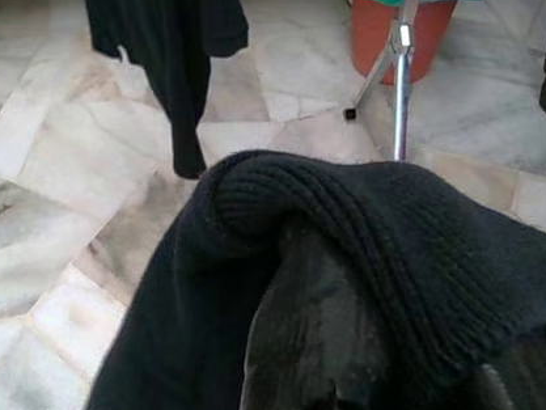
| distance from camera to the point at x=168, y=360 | 11.5 cm |
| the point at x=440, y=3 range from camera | 105.9 cm |
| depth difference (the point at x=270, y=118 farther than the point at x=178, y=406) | 103.3 cm |
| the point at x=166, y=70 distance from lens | 70.2 cm |
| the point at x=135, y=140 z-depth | 110.8 cm |
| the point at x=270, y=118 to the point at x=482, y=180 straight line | 45.6 cm |
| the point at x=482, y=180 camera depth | 105.0 cm |
